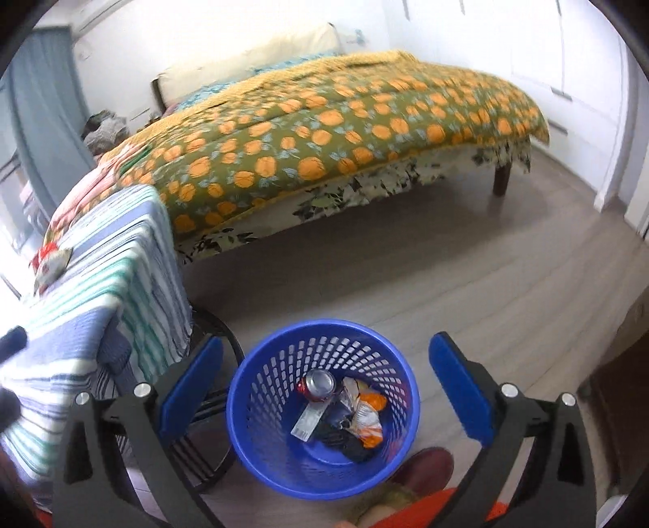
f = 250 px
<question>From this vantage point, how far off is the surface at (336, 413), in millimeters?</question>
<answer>447 mm</answer>
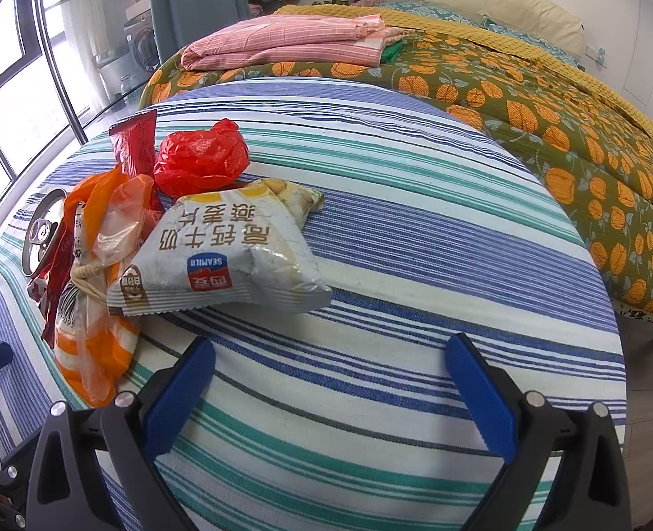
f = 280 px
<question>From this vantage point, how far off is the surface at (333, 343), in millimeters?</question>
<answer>114 mm</answer>
